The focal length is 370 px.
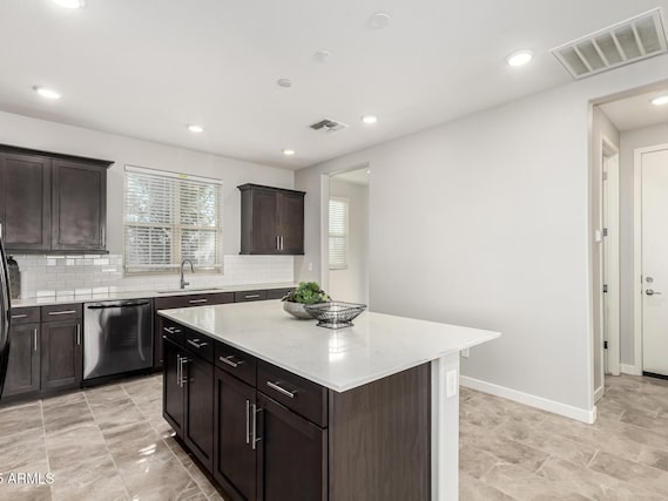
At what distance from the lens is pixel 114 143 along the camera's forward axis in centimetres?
442

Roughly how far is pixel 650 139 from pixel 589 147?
165 cm

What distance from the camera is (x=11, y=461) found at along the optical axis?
2469 mm

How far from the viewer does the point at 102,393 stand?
3.68 meters

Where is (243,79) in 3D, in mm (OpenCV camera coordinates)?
(-713, -1361, 2991)

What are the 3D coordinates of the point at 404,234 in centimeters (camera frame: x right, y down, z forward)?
(82, -19, 429)

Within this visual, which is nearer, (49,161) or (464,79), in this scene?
(464,79)

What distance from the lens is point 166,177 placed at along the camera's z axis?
4842 mm

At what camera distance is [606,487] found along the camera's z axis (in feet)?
6.74

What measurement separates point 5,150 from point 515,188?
4638 mm

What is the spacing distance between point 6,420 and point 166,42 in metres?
3.19

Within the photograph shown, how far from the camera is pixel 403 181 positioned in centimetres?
431

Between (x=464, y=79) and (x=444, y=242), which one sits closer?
(x=464, y=79)

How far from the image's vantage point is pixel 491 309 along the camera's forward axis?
11.3ft

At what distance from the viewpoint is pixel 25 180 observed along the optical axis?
3609 mm

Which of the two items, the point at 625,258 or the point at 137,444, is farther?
the point at 625,258

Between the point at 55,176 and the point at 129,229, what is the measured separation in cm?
98

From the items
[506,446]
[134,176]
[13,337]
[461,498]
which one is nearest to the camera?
[461,498]

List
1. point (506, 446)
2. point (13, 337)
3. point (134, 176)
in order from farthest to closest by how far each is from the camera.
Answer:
point (134, 176), point (13, 337), point (506, 446)

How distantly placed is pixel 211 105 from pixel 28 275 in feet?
8.32

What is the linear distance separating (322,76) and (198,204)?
9.57 ft

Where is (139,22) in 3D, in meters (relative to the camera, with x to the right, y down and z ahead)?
(-1.16, -1.36, 2.27)

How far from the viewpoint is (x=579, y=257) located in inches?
113
